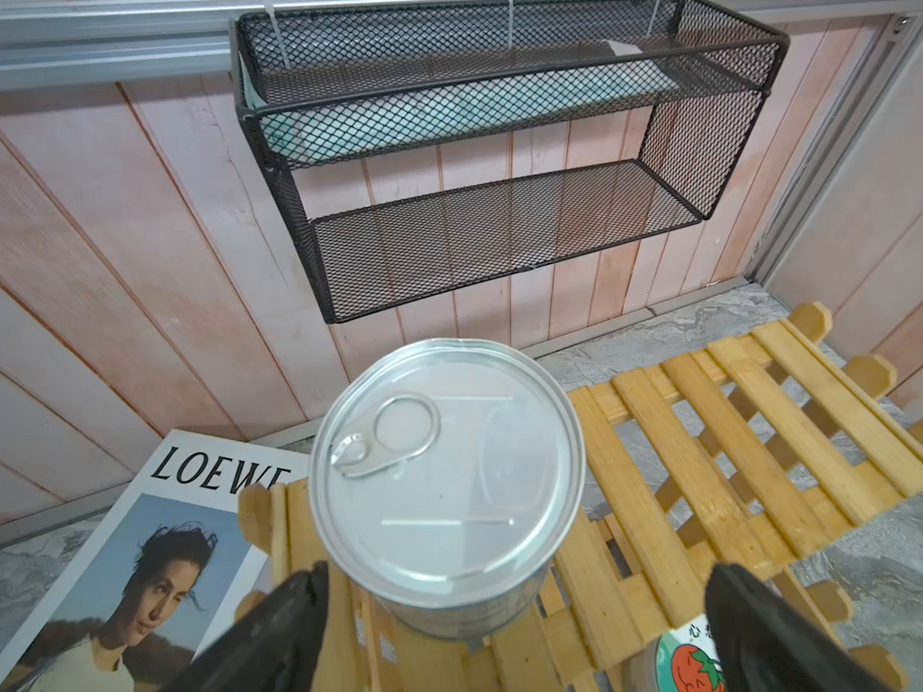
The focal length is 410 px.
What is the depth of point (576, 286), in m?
0.556
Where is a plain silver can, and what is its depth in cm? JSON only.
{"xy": [448, 465], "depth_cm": 11.0}
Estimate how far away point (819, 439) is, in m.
0.192
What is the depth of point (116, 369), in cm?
37.8
